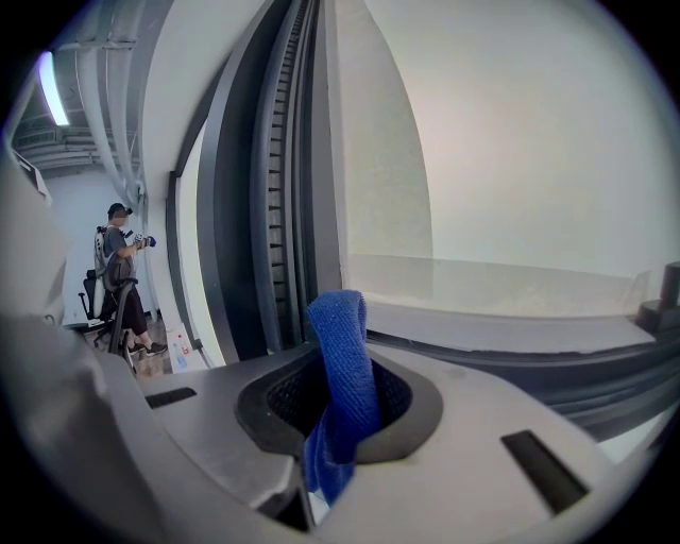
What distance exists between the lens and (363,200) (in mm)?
154

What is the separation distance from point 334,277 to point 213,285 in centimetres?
11.5

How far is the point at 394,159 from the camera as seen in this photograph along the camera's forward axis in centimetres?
13.1

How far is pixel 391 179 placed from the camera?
136mm

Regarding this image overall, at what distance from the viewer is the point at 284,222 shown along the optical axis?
12.0 centimetres

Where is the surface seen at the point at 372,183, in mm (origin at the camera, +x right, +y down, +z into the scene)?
(30, -83, 146)

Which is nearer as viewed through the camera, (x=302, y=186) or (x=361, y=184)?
(x=302, y=186)

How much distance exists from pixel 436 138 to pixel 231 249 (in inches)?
7.89

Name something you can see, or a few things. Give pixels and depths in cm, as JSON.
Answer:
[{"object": "blue cloth", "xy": [343, 350], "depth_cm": 6.7}]

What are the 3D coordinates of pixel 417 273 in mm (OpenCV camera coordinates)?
(68, 6, 138)

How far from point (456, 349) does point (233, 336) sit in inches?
6.71

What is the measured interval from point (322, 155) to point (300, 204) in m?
0.06

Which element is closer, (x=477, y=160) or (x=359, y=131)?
(x=477, y=160)

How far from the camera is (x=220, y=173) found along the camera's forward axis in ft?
0.33

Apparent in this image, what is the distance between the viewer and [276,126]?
0.10 meters

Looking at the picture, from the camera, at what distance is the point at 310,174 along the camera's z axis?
123 mm

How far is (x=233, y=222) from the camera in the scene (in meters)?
0.11
